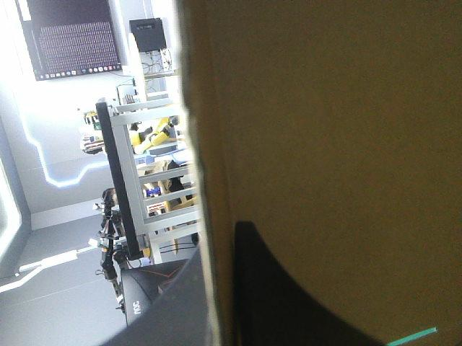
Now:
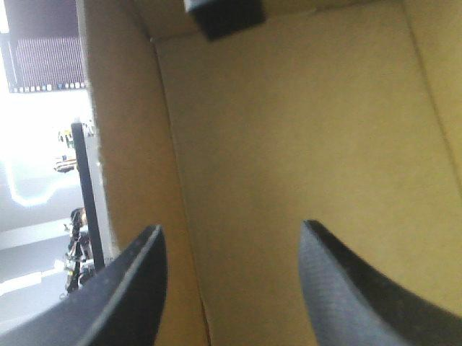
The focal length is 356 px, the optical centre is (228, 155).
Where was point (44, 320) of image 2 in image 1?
on the gripper
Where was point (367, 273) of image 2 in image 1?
on the gripper
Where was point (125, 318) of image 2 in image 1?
on the gripper
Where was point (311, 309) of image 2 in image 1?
on the gripper
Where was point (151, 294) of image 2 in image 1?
on the gripper
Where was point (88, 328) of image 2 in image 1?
on the gripper
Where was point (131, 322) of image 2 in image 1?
on the gripper
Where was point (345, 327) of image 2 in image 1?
on the gripper
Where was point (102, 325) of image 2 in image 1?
on the gripper
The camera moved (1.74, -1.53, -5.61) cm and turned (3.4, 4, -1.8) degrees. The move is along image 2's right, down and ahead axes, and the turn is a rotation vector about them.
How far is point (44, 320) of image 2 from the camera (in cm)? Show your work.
In image 1: it moves with the camera, so can't triangulate
Estimated depth: about 6.7 cm
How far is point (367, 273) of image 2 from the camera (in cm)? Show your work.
In image 1: it moves with the camera, so can't triangulate
Estimated depth: about 8.4 cm
